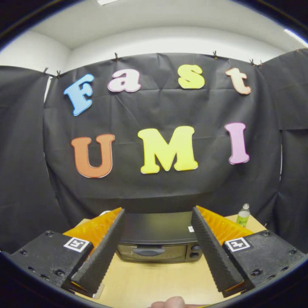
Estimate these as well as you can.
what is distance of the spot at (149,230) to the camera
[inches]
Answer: 18.1 inches
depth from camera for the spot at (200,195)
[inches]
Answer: 32.4 inches
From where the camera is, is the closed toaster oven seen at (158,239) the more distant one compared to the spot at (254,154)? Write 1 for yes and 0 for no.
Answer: 0
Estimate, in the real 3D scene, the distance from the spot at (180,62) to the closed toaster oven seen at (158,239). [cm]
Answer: 127.1 centimeters
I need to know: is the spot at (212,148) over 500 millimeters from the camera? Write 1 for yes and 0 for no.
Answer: 1
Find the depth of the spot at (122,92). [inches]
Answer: 33.5 inches
